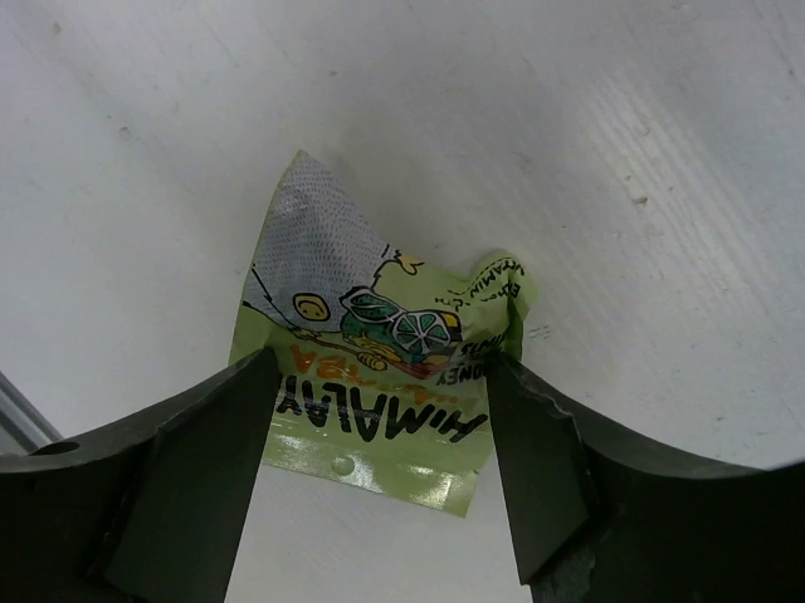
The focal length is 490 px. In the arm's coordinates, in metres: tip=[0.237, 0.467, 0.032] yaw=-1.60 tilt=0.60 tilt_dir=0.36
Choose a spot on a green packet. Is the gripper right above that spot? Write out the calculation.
Green packet: at (377, 364)
Going straight down, the gripper lands at: (382, 363)
Error right in the picture ≈ 0.002 m
Error up in the picture ≈ 0.004 m
Picture right, in the arm's axes = (cos(yaw), sin(yaw)) = (cos(-1.60), sin(-1.60)) = (-0.029, -1.000)
Picture up, in the arm's axes = (-sin(yaw), cos(yaw)) = (1.000, -0.029)
Move = error right * picture right + error up * picture up = 0.002 * (-0.029, -1.000) + 0.004 * (1.000, -0.029) = (0.004, -0.002) m
Target = tip + move = (0.237, 0.467) + (0.004, -0.002) = (0.241, 0.465) m
Distance to move = sqrt(0.004^2 + (-0.002)^2) = 0.004 m
Lined up (within 0.02 m)? 0.004 < 0.02, so yes
